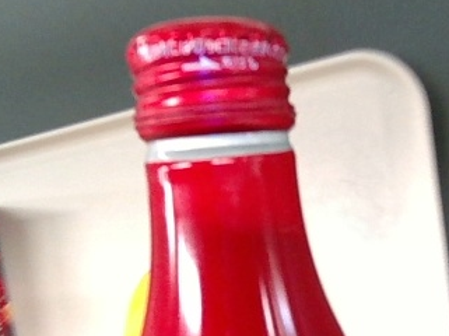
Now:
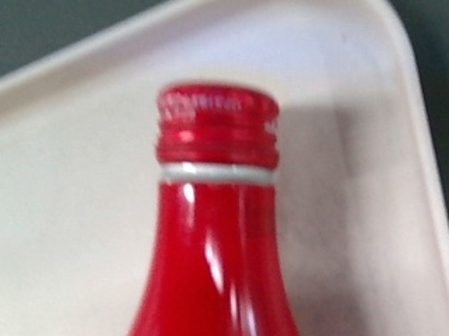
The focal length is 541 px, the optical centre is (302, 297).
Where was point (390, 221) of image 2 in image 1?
[407, 188]
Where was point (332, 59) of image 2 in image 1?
[381, 94]
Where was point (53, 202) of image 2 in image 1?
hidden
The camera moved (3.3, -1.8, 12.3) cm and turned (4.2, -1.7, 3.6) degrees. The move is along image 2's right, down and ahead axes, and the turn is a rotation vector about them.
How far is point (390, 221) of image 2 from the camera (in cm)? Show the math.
Match in image 1: (407, 188)
Lens distortion: small
With the camera's turn undone = (407, 188) rotated by (-4.2, 1.7, -3.6) degrees = (417, 221)
Disparity in x = 417 - 390 = 27 px
Pixels from centre = 417 - 302 = 115 px
Depth = (focal length * move right - pixels from centre * move ahead) / disparity = (541 * 3.3 - 115 * 12.3) / 27 = (1785.3 - 1414.5) / 27 = 370.8 / 27 = 13.7 cm
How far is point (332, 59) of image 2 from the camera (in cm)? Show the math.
Match in image 1: (381, 94)
Lens distortion: small
With the camera's turn undone = (381, 94) rotated by (-4.2, 1.7, -3.6) degrees = (384, 132)
Disparity in y = 132 - 59 = 73 px
Pixels from centre = 132 - 297 = -165 px
Depth = (focal length * move down - pixels from centre * move ahead) / disparity = (541 * (-1.8) - (-165) * 12.3) / 73 = (-973.8 - (-2029.5)) / 73 = 1055.7 / 73 = 14.5 cm
